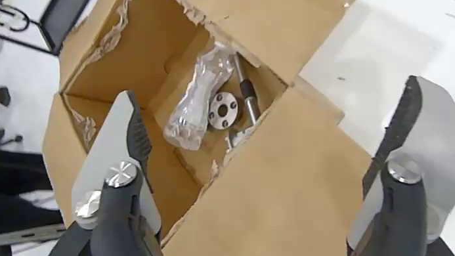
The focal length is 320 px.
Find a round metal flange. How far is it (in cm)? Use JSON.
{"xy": [224, 109], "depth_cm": 47.8}
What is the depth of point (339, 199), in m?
0.24
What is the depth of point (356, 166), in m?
0.24
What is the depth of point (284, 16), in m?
0.28
